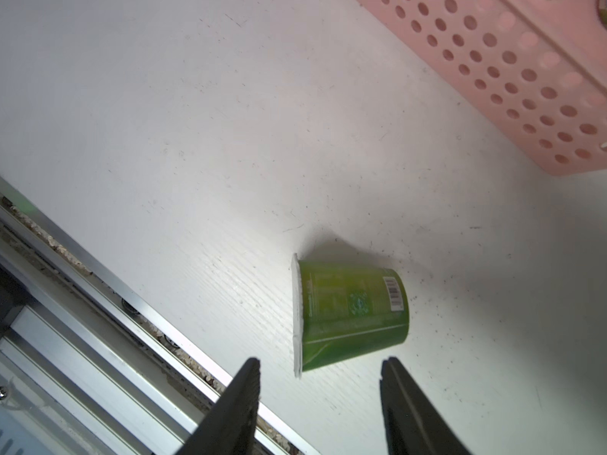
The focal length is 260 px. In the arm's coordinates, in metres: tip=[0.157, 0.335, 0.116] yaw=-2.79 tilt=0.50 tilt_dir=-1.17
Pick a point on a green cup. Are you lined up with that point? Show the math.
Green cup: at (350, 301)
Where the gripper would land: (322, 328)
Error right in the image ≈ 0.015 m
Error up in the image ≈ 0.010 m
Image right, in the arm's axes = (cos(yaw), sin(yaw)) = (cos(-2.79), sin(-2.79)) = (-0.939, -0.344)
Image up, in the arm's axes = (-sin(yaw), cos(yaw)) = (0.344, -0.939)
Move = error right × image right + error up × image up = 0.015 × (-0.939, -0.344) + 0.010 × (0.344, -0.939) = (-0.011, -0.015) m
Target = tip + move = (0.157, 0.335) + (-0.011, -0.015) = (0.146, 0.320) m
Distance to move = √((-0.011)² + (-0.015)²) = 0.019 m
Lined up (within 0.02 m)? 0.019 < 0.02, so yes
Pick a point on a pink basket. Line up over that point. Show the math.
Pink basket: at (579, 90)
Where the gripper would land: (322, 328)
Error right in the image ≈ 0.136 m
Error up in the image ≈ 0.119 m
Image right, in the arm's axes = (cos(yaw), sin(yaw)) = (cos(-2.79), sin(-2.79)) = (-0.939, -0.344)
Image up, in the arm's axes = (-sin(yaw), cos(yaw)) = (0.344, -0.939)
Move = error right × image right + error up × image up = 0.136 × (-0.939, -0.344) + 0.119 × (0.344, -0.939) = (-0.087, -0.159) m
Target = tip + move = (0.157, 0.335) + (-0.087, -0.159) = (0.070, 0.176) m
Distance to move = √((-0.087)² + (-0.159)²) = 0.181 m
Lined up before the move (within 0.02 m)? 0.181 ≥ 0.02, so no
